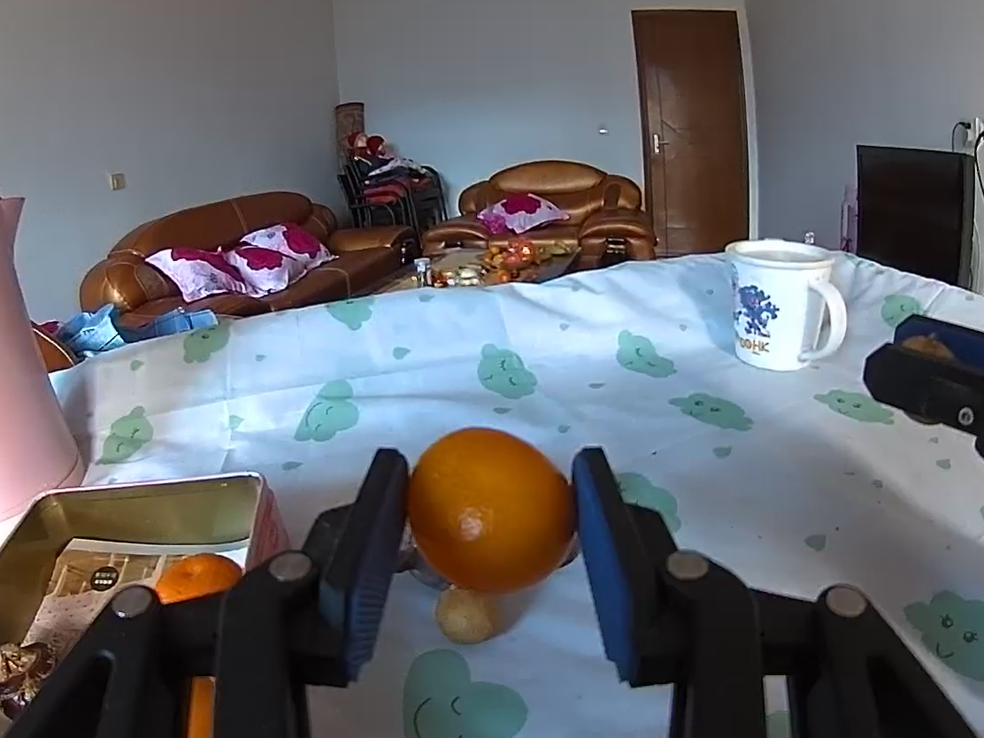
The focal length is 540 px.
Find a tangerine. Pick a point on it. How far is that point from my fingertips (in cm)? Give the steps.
Where the fingertips would meet: at (488, 467), depth ≈ 13.1 cm
Tangerine: at (492, 518), depth ≈ 10.3 cm
Forward = object depth − fingertip depth = 10.3 − 13.1 = -2.8 cm
Right of the fingertips ≈ 0.1 cm
Down from the fingertips ≈ 0.3 cm
Distance = √(forward² + right² + down²) = √((-2.8)² + 0.1² + 0.3²) = 2.8 cm
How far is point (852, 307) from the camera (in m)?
0.45
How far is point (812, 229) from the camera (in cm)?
305.3
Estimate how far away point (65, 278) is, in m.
2.03
